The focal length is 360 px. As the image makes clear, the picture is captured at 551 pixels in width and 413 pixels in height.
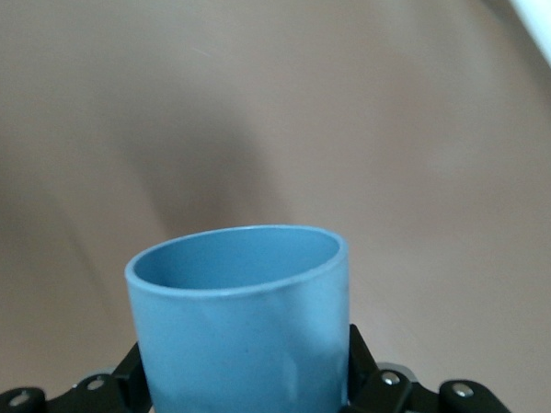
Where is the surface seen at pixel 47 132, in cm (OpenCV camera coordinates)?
(-21.7, -7.0, 33.6)

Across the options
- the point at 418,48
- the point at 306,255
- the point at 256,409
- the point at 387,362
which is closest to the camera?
the point at 256,409

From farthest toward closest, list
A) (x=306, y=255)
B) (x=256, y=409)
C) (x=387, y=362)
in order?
1. (x=387, y=362)
2. (x=306, y=255)
3. (x=256, y=409)

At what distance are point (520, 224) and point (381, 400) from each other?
313 mm

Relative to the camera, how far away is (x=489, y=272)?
331 millimetres

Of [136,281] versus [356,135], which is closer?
[136,281]

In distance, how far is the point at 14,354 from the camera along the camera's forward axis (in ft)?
1.07

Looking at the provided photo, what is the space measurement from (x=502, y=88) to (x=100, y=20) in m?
0.39

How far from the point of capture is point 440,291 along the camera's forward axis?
13.01 inches

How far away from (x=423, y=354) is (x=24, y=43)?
0.48m

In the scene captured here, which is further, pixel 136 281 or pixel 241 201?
pixel 241 201

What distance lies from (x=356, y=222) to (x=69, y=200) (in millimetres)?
271

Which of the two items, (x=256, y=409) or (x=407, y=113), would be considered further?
(x=407, y=113)

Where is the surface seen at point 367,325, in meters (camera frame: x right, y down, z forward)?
(0.085, 0.110, 0.329)

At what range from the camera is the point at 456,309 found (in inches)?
12.98

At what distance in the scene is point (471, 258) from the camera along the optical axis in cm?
33.2

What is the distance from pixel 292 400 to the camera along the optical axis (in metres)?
0.11

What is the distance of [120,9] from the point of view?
33.7cm

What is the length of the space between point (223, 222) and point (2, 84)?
248 millimetres

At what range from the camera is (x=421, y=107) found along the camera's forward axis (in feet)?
1.11

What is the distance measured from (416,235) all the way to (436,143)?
0.09 m

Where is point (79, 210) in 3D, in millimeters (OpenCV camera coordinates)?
(-184, 3, 334)

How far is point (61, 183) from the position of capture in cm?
33.5
